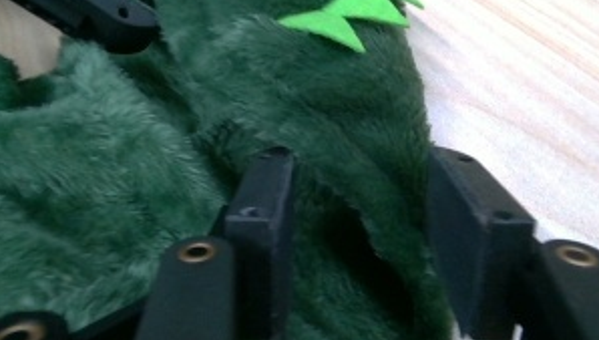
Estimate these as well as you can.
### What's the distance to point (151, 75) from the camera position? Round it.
Roughly 10 cm.

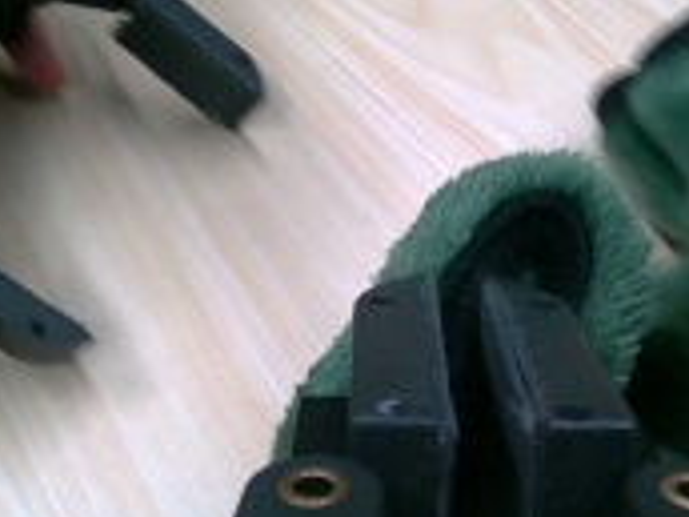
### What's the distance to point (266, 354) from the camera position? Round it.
Roughly 20 cm.

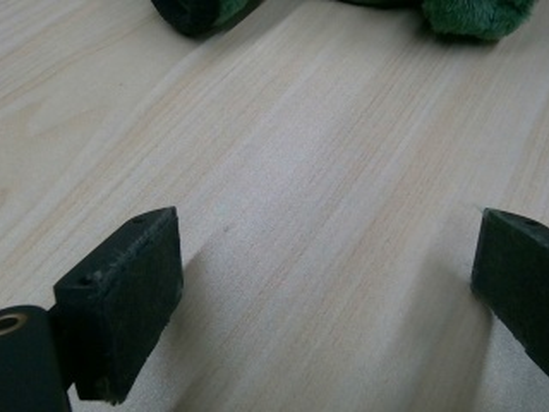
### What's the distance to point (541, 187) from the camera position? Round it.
Roughly 11 cm.

